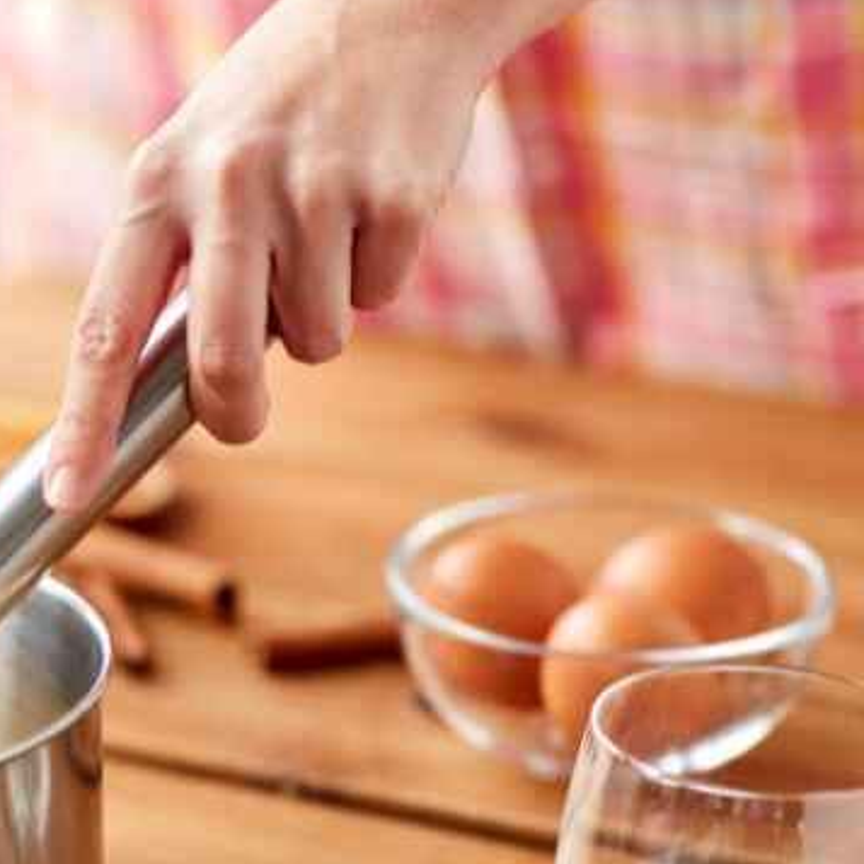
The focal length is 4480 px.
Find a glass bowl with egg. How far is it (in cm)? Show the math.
Location: (591, 608)
Endpoints: (402, 628), (833, 594)
Span in the image = √((833 − 402)² + (628 − 594)²) = 432 px
Actual span ≈ 12.5 cm
Distance from the camera = focal length × actual span / span in the image = 4480 × 12.5 / 432 = 129.6 cm
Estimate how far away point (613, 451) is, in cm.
149.3
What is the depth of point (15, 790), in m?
1.073
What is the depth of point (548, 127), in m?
1.681
